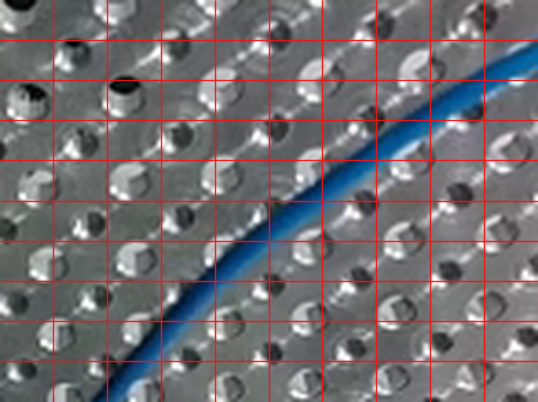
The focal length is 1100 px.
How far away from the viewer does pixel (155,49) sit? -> The depth of pixel (155,49) is 22.6 cm.
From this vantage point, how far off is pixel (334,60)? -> Pixel (334,60) is at a depth of 23.2 cm.
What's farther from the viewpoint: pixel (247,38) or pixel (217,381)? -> Of pixel (247,38) and pixel (217,381), the camera is farther from pixel (217,381).
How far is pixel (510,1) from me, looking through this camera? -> Measured from the camera, pixel (510,1) is 23.2 cm away.
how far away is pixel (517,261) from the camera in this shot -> Measured from the camera, pixel (517,261) is 26.3 cm away.
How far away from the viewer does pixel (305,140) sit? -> The z-distance from the camera to pixel (305,140) is 24.1 cm.
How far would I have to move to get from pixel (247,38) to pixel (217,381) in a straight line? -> distance from pixel (247,38) to pixel (217,381) is roughly 8.9 cm
